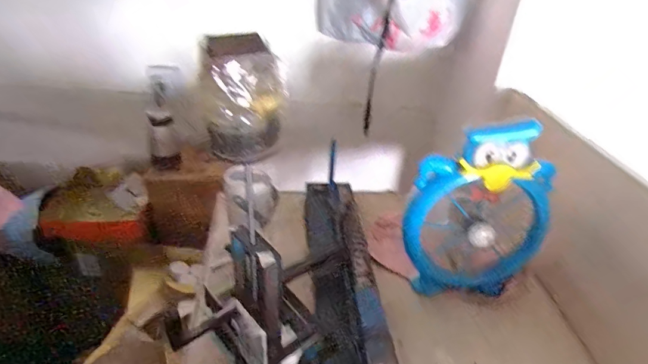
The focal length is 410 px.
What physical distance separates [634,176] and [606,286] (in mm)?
201

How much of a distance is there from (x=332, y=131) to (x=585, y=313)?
35.30 inches

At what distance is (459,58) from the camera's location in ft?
4.11

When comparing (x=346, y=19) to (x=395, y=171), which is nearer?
(x=346, y=19)

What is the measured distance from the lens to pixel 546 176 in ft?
2.15

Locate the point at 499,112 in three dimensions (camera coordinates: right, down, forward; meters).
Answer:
(0.361, -0.144, 0.852)

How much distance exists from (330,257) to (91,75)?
115.7 centimetres

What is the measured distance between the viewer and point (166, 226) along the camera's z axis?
3.771 ft

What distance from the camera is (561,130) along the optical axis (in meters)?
0.77

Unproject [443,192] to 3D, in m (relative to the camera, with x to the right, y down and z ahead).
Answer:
(0.183, 0.016, 0.633)

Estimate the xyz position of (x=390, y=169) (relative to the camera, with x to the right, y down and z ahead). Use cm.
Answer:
(23.3, -4.4, 144.1)

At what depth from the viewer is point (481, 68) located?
1.26 m

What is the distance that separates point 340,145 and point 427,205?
32.13 inches

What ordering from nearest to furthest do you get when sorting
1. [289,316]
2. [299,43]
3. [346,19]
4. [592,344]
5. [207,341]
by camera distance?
[289,316] < [207,341] < [592,344] < [299,43] < [346,19]

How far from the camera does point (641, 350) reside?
0.69 m

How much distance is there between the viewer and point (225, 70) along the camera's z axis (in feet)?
0.88

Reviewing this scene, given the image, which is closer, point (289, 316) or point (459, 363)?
point (289, 316)

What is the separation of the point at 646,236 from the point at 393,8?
595mm

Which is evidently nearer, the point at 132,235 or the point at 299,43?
the point at 299,43

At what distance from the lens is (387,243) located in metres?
0.84

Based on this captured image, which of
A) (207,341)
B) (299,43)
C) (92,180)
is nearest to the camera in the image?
(207,341)

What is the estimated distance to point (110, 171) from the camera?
1.30 metres

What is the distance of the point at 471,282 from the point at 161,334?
0.54 meters
